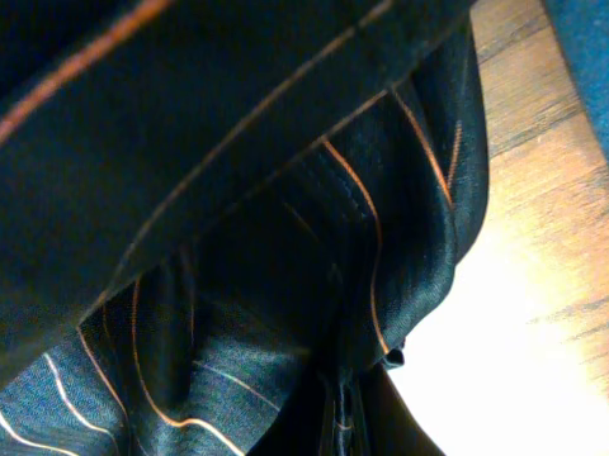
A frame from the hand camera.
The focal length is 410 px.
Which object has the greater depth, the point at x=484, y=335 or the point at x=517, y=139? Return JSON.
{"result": "point at x=484, y=335"}

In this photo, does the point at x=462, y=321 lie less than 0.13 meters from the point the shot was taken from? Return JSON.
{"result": true}

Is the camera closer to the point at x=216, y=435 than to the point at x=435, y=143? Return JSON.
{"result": false}

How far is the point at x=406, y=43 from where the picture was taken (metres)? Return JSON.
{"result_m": 0.056}

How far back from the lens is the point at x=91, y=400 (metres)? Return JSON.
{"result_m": 0.098}

